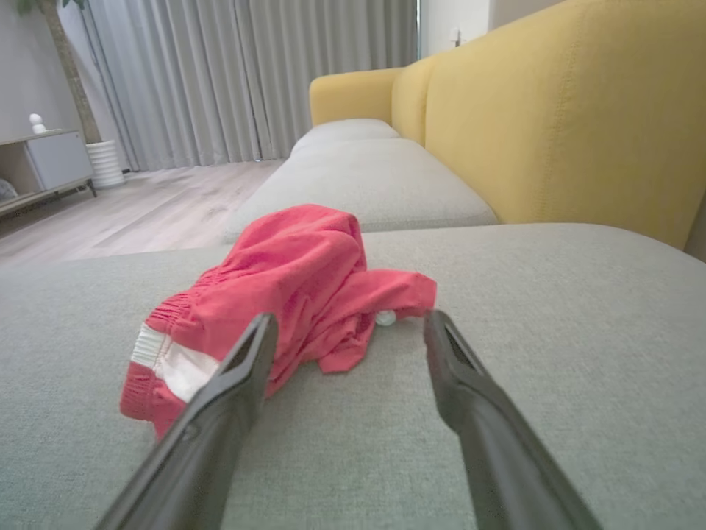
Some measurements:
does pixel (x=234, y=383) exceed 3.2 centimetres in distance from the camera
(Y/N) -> Y.
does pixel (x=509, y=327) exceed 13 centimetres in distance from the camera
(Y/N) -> Y.
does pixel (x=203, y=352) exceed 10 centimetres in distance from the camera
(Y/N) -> Y.
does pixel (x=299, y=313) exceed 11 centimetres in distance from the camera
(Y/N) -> Y.
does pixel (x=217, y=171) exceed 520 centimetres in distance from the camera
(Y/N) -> N.
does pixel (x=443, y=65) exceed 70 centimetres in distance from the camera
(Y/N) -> Y.
